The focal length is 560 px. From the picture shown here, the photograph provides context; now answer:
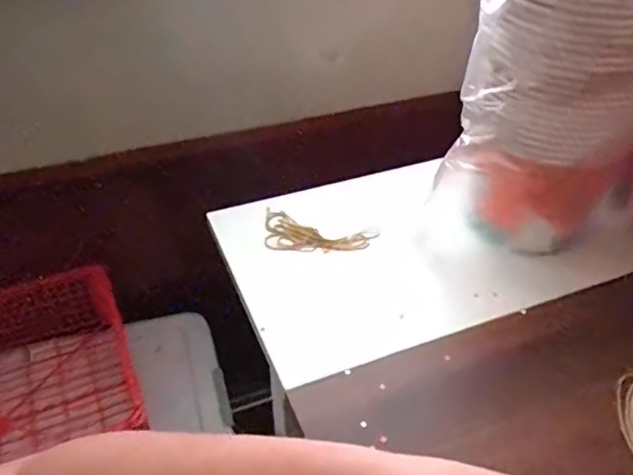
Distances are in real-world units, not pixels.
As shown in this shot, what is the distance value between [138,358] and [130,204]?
1.158ft

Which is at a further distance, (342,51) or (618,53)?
(342,51)

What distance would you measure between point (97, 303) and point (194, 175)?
31.0 centimetres

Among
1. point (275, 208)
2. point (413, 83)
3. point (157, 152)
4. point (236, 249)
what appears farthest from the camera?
point (413, 83)

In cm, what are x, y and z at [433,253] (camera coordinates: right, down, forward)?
(13.2, 1.8, 63.4)

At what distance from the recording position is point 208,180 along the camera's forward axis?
0.986 metres

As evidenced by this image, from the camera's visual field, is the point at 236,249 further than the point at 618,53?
Yes

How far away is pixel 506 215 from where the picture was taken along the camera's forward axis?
59.0 centimetres

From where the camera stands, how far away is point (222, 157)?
3.233ft

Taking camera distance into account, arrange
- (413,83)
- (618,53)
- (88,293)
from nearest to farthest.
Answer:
1. (618,53)
2. (88,293)
3. (413,83)

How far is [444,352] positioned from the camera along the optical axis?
528mm

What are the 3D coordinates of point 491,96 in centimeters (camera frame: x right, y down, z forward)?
(17.3, -14.0, 55.6)

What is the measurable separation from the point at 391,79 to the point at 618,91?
0.642m

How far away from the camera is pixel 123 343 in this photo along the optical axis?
3.581 feet

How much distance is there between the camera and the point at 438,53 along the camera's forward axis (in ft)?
3.634

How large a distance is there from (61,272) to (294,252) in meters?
0.511

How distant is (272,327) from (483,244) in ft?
0.802

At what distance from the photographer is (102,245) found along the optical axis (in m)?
0.942

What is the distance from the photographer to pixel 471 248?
2.008ft

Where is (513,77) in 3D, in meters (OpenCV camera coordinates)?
(0.190, -0.154, 0.540)

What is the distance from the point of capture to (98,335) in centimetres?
107.1

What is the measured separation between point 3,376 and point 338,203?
2.330ft

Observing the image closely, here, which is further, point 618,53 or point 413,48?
point 413,48
